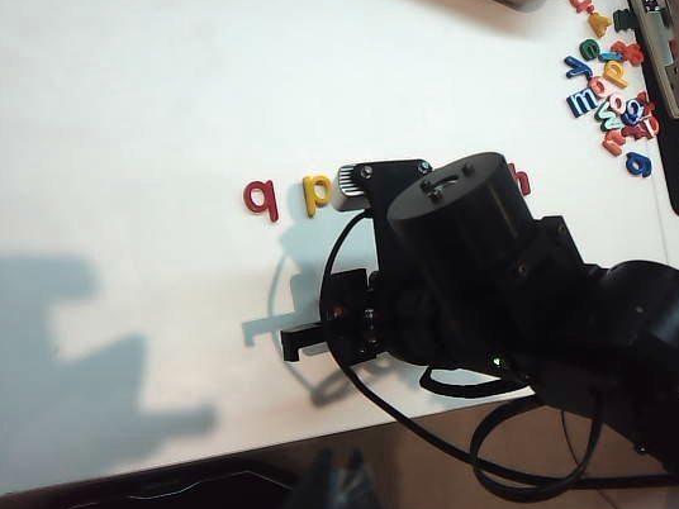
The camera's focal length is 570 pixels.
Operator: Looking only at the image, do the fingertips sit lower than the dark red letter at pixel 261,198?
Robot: yes
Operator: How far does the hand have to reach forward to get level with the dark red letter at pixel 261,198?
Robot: approximately 33.7 cm
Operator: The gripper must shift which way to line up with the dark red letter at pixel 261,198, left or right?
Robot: left
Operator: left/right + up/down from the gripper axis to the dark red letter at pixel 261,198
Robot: left: 9.6 cm; down: 10.6 cm
